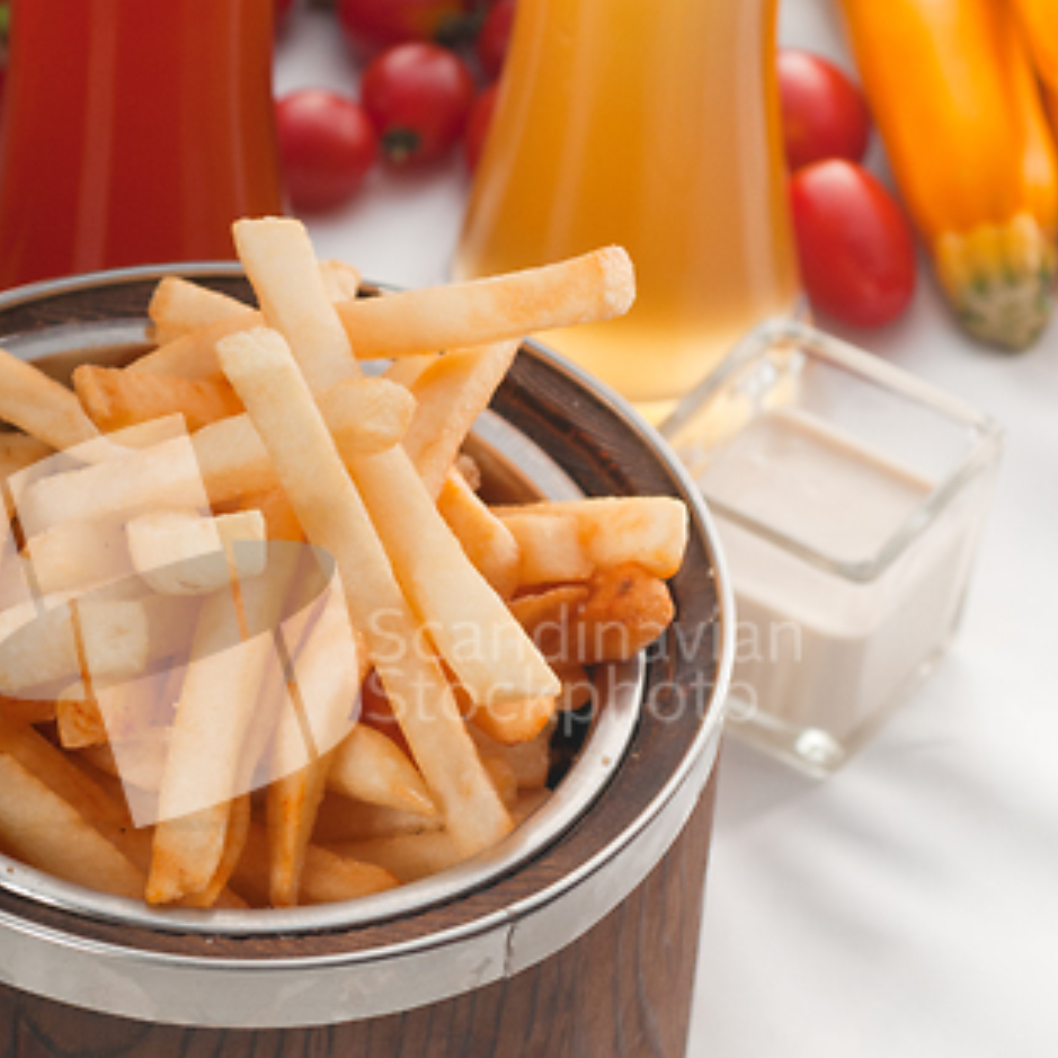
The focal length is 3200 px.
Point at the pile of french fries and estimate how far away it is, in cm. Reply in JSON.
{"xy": [184, 556], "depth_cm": 41.4}
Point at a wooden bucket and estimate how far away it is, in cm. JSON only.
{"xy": [201, 1052], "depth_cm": 41.6}
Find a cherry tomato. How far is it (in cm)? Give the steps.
Position in the image: (853, 245)
Endpoints: (823, 160), (880, 322)
Apparent size = √((880 - 823)² + (322 - 160)²) = 172 px
Actual size ≈ 3.5 cm
Depth = focal length × actual size / apparent size = 3200 × 3.5 / 172 = 65.1 cm
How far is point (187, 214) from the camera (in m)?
0.579
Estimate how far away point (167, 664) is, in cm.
43.4
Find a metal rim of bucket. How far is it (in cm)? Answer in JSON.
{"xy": [167, 968], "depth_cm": 40.7}
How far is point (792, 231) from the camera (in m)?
0.642
